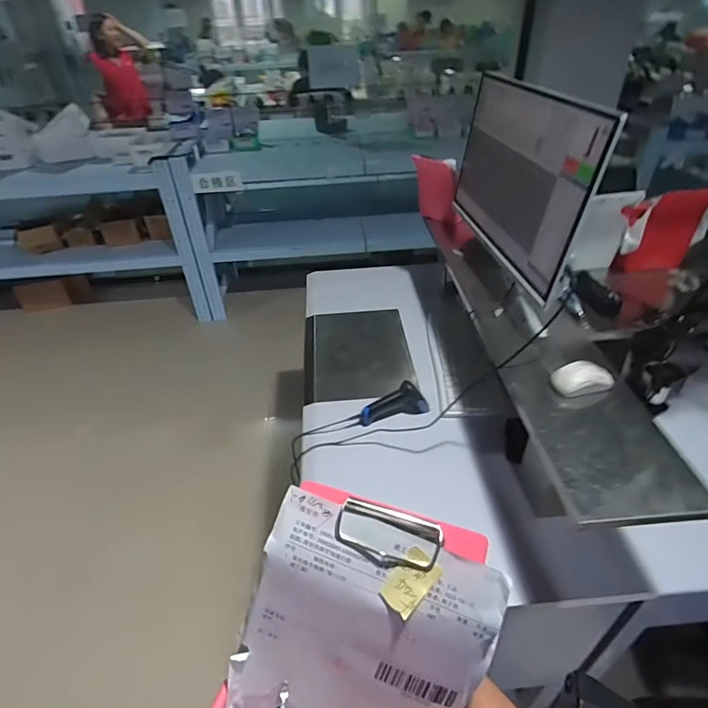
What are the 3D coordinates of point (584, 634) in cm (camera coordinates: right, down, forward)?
(56.4, 68.6, 110.3)

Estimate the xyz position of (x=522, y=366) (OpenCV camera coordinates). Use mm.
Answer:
(309, 24, 824)

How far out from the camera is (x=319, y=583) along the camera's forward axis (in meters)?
0.28

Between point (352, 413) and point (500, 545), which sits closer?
point (500, 545)

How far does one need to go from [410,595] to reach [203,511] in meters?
1.49

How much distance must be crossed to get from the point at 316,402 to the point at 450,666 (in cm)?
82.1

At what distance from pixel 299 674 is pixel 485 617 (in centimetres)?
12.7

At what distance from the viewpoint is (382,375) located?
115.9 cm

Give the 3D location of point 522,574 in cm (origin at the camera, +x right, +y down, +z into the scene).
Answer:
(28.1, 36.9, 75.5)

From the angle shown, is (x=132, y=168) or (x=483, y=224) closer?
(x=483, y=224)

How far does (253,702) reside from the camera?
303 mm

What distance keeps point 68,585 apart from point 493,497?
1.37 m

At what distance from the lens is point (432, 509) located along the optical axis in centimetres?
87.5

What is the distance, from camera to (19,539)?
1410 millimetres

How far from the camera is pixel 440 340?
1215 mm

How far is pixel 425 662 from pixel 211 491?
59.79 inches

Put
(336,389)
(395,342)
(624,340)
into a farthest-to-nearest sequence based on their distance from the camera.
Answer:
(395,342) → (336,389) → (624,340)

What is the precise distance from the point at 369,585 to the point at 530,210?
77.3 centimetres

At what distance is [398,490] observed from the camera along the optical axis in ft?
3.01

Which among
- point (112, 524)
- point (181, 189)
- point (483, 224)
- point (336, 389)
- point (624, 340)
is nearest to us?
point (624, 340)

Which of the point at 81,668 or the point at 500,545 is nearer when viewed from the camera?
the point at 500,545

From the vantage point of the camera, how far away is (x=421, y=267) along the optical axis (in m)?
1.50

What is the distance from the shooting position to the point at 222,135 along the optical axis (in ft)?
8.49
